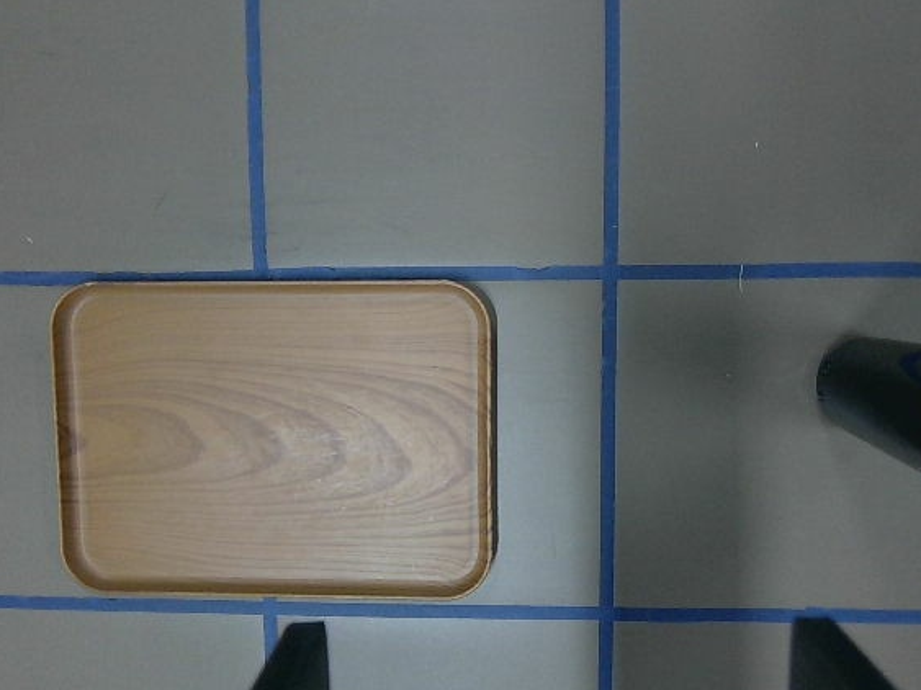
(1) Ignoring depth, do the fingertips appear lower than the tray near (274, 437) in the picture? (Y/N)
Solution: Y
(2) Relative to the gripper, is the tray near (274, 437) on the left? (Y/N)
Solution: Y
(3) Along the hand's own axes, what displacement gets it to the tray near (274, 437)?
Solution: left by 0.169 m; down by 0.033 m; forward by 0.374 m
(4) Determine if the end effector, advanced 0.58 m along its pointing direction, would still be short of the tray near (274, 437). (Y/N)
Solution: N
